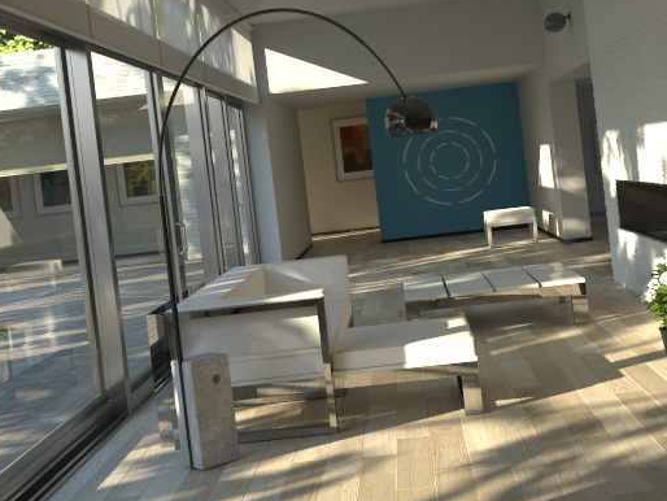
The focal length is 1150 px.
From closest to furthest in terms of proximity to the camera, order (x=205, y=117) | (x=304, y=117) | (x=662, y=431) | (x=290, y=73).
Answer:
1. (x=662, y=431)
2. (x=205, y=117)
3. (x=290, y=73)
4. (x=304, y=117)

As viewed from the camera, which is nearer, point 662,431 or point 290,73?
point 662,431

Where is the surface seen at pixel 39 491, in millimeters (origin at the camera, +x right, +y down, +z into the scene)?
(-1253, 1023, 4999)

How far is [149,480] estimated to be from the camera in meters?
5.00

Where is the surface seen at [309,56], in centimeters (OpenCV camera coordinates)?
(-29, -235, 1381)

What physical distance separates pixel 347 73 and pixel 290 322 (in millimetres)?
8676

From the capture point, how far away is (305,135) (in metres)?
21.2

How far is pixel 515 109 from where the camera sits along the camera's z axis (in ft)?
56.1

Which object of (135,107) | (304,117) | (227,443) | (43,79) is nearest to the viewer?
(227,443)

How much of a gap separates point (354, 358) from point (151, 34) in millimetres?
3425

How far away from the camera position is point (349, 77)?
1380 centimetres

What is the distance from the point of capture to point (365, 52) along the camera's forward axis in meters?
13.8

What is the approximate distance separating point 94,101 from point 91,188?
48 centimetres

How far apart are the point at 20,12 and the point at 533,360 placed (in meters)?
3.46

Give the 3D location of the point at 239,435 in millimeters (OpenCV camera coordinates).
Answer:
(-442, 867, 5480)

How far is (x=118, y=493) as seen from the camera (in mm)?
4845

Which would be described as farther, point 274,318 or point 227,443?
point 274,318

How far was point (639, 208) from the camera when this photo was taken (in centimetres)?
930

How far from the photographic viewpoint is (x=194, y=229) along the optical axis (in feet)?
30.0

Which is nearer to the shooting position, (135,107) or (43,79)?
(43,79)

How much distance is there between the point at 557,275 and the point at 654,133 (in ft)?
3.94

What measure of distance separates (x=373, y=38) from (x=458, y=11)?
1079mm

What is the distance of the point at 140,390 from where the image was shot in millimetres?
6729
